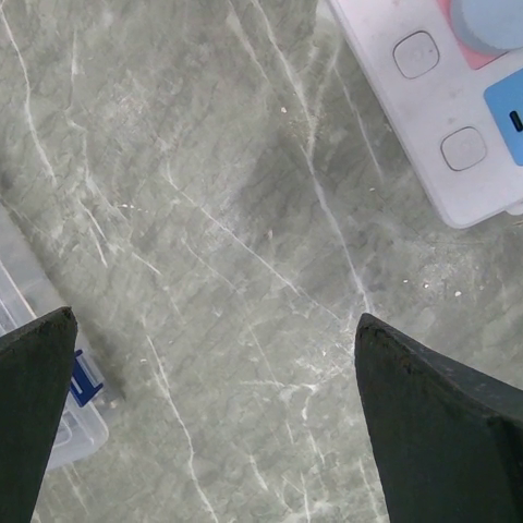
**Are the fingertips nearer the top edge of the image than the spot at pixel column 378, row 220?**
No.

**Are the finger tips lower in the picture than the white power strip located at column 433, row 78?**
Yes.

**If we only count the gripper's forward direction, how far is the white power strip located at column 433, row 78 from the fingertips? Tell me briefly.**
Something like 3.6 in.

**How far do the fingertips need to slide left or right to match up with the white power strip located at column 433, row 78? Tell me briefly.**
Maybe 3.3 in right.

